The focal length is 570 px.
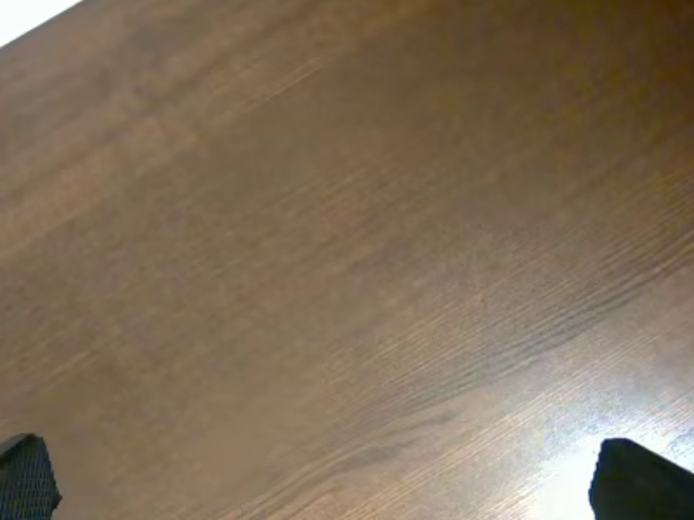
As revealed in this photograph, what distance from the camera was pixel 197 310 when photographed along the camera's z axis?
0.411 meters

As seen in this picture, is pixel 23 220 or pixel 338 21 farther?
pixel 338 21

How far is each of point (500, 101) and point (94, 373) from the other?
1.206 ft

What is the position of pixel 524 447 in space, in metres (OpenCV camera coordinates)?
(0.127, 0.136, 0.414)

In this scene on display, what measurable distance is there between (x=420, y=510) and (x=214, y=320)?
201mm

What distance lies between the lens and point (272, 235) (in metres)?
0.421

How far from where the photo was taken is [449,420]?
16.27 inches

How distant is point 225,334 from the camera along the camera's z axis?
1.348 ft

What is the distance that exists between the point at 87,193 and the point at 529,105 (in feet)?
1.133

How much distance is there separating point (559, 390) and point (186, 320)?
0.277 meters

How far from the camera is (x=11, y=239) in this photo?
1.342 ft

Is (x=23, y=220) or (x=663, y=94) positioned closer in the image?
(x=23, y=220)

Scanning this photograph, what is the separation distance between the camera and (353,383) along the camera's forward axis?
41.2 centimetres

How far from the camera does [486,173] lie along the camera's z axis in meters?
0.435

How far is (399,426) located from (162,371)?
176mm

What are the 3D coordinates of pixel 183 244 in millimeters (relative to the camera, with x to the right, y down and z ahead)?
(-123, -12, 416)

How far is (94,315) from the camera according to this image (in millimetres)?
407

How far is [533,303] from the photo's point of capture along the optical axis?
42.6 centimetres

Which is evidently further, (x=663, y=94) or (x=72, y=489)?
(x=663, y=94)

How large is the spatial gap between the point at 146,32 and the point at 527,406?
1.330 feet

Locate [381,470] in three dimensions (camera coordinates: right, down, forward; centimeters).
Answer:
(2.4, 15.1, 40.7)
